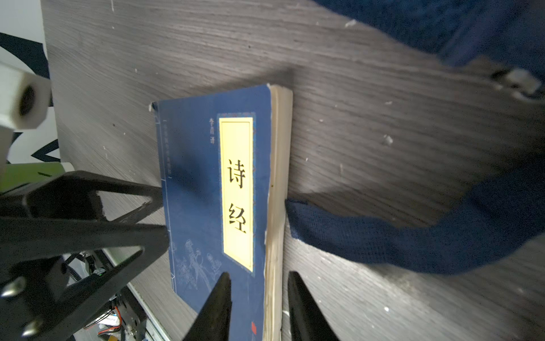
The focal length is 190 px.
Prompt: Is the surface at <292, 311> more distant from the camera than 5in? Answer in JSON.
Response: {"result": false}

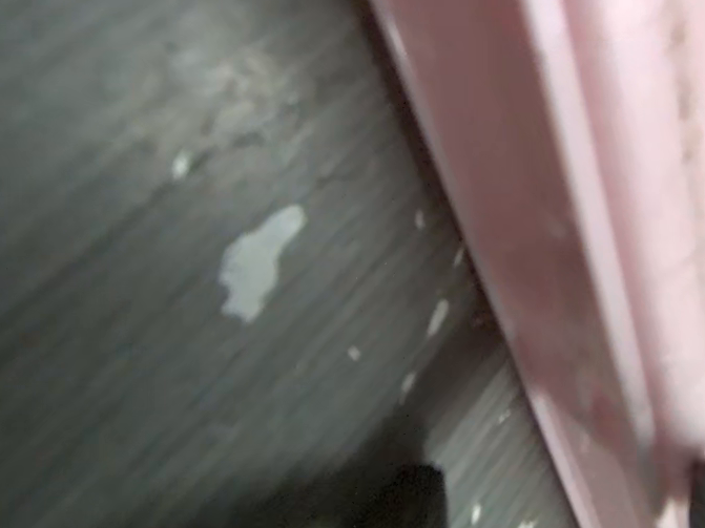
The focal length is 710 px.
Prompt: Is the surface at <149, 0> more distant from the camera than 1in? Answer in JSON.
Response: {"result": true}

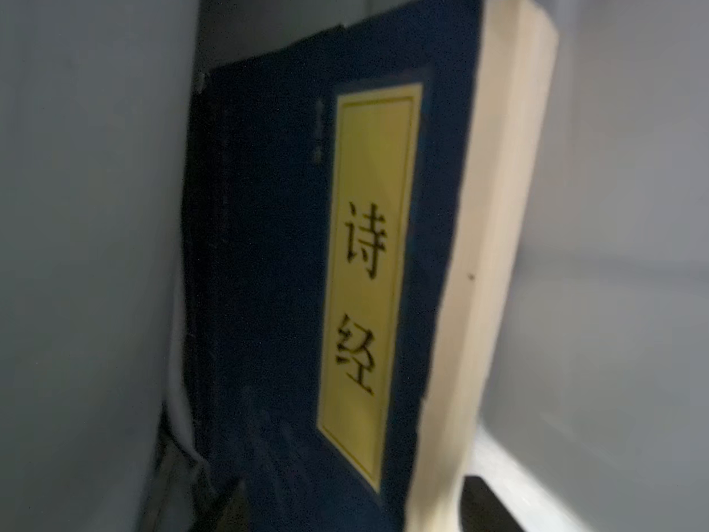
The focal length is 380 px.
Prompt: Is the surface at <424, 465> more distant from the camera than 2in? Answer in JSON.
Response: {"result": true}

